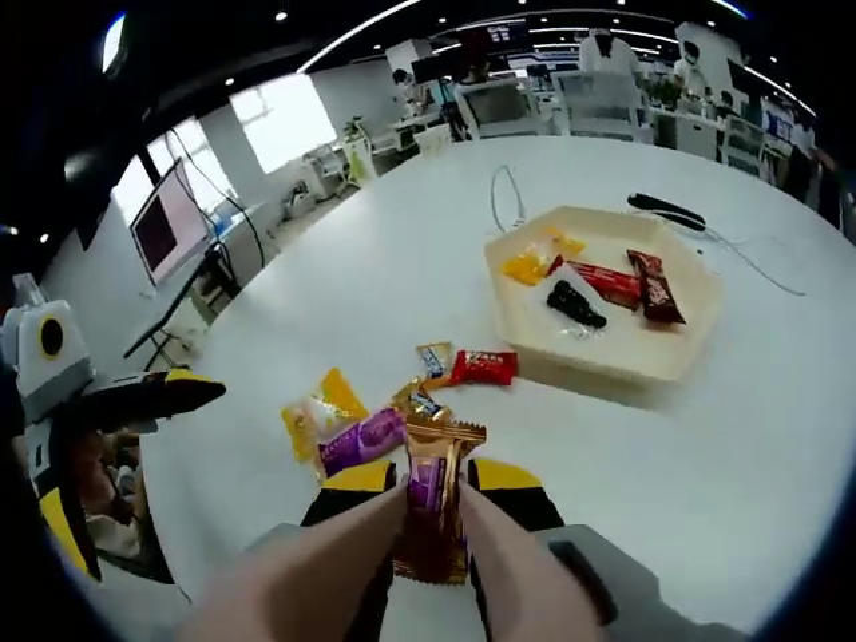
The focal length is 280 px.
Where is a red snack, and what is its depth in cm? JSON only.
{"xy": [474, 367], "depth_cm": 19.0}
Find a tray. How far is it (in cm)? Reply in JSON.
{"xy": [634, 351], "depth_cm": 16.2}
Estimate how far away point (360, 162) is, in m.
3.21
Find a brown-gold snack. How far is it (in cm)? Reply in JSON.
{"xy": [430, 555], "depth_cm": 9.0}
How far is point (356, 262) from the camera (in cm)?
37.6
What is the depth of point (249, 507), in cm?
16.6
